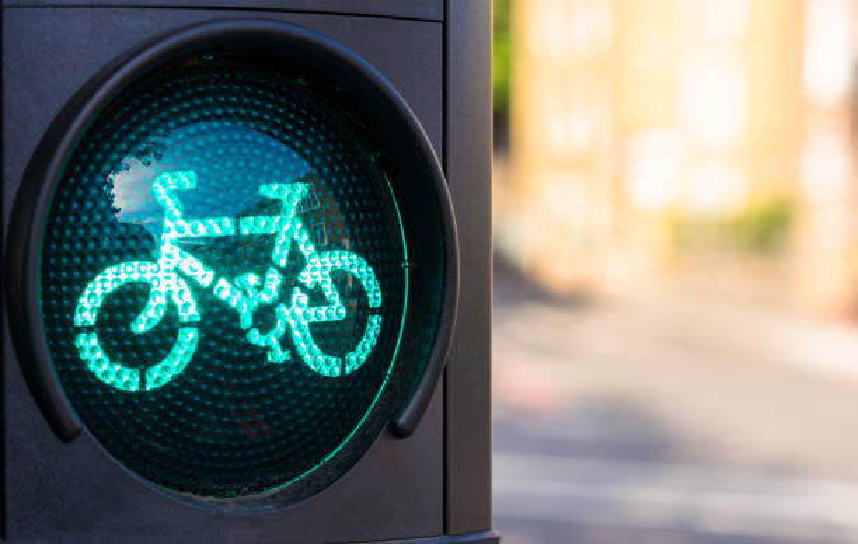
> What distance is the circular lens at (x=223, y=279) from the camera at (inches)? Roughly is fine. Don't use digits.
Fifteen inches
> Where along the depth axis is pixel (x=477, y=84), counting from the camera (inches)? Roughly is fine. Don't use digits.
Sixteen inches
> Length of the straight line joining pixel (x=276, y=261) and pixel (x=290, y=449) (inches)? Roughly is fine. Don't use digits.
Two inches
